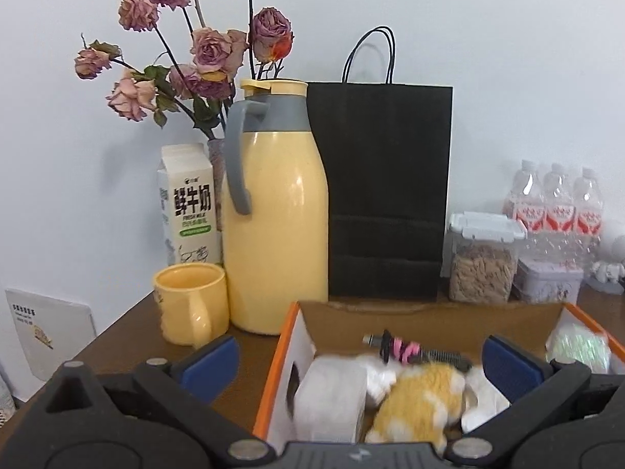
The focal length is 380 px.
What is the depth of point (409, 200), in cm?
55.6
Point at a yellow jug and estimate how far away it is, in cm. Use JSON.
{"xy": [275, 220], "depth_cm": 43.0}
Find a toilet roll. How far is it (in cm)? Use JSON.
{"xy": [331, 401], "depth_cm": 23.7}
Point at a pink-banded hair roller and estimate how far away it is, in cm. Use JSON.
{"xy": [405, 349], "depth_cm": 33.7}
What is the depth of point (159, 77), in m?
0.494
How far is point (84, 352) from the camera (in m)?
0.371
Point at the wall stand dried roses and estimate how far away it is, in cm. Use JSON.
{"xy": [201, 30], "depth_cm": 40.7}
